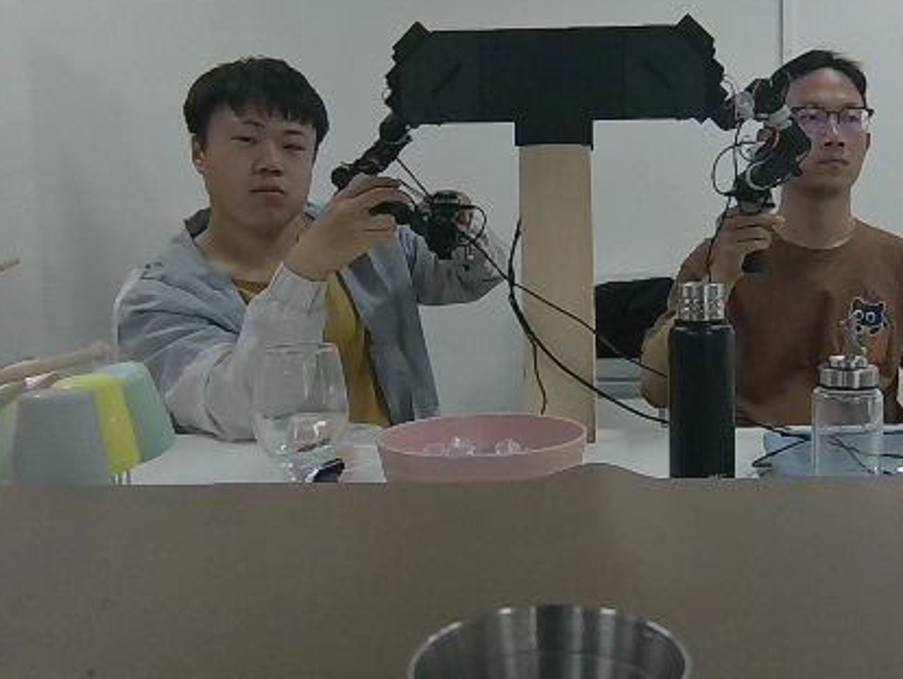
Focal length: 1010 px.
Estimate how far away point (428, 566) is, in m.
0.564
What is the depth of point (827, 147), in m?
1.660
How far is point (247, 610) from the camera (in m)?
0.503
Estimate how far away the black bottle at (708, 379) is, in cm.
104.2
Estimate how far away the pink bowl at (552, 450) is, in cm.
88.6
